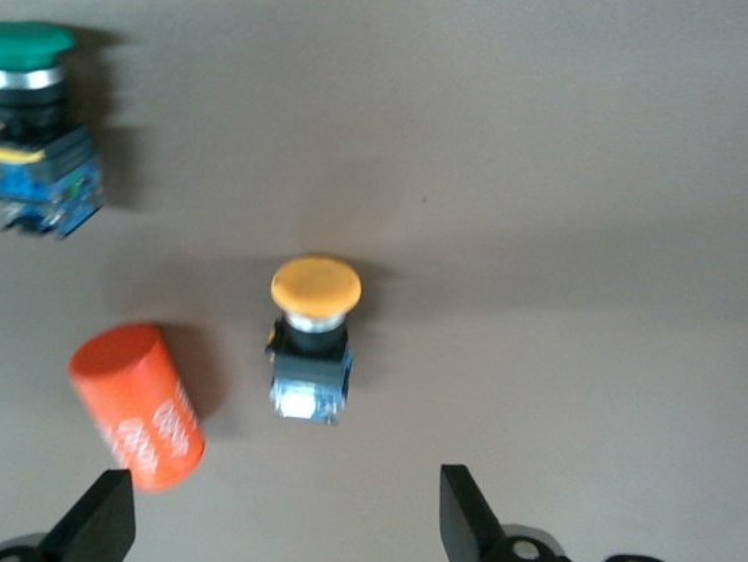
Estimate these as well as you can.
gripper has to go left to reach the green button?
Yes.

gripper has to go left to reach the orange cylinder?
Yes.

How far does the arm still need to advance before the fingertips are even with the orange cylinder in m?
Around 0.086m.

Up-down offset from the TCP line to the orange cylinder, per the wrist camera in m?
Up 0.008m.

